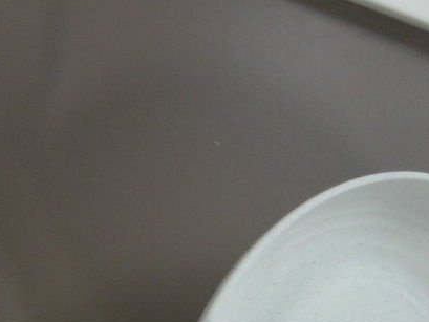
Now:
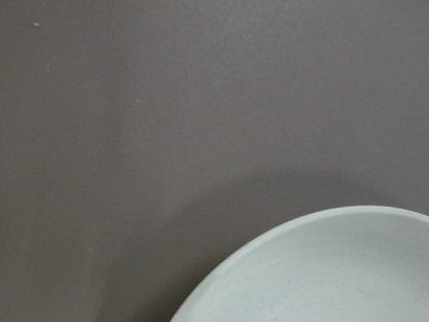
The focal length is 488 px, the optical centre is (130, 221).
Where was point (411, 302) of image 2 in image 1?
out of view
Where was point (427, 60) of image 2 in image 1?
out of view
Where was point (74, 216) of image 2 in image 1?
hidden
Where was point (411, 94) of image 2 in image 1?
out of view
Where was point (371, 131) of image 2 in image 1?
out of view
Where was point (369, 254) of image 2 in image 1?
out of view
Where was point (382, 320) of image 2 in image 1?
out of view
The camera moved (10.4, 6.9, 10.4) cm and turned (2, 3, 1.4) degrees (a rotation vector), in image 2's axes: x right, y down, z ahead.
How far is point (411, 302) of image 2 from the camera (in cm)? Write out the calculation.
Match in image 1: out of view, so can't triangulate
Depth ≈ 22.7 cm
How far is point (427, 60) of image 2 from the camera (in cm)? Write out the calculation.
Match in image 1: out of view, so can't triangulate
Depth ≈ 23.7 cm
